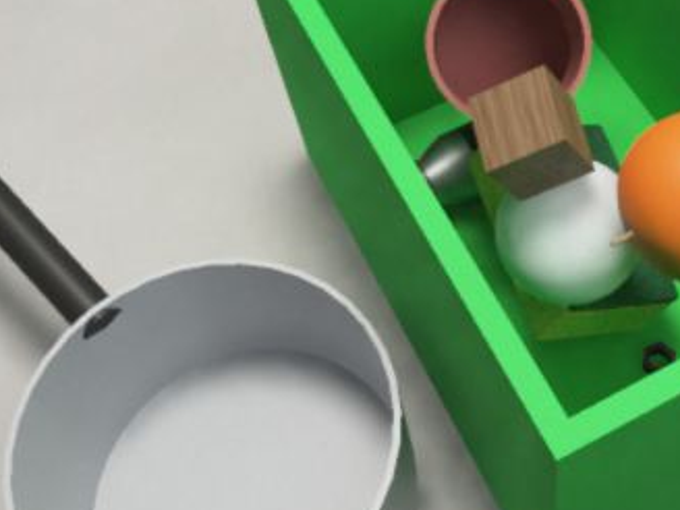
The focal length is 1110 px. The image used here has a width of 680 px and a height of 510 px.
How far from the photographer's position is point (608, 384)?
563 mm

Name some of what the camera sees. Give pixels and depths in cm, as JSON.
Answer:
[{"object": "ball", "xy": [567, 241], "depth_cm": 45.7}, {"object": "pot", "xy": [191, 440], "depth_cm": 58.7}, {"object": "mug", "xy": [511, 21], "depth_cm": 54.4}]

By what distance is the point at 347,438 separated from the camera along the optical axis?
22.56 inches

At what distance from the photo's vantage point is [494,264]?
0.608 metres

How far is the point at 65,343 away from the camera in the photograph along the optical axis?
1.716 feet

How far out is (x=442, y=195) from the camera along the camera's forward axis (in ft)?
1.979

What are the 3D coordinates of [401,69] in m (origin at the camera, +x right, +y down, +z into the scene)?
(0.035, -0.105, 0.626)

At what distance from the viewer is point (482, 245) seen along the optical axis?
61.5cm

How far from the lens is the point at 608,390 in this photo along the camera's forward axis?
0.561 m

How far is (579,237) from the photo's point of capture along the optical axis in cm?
45.5
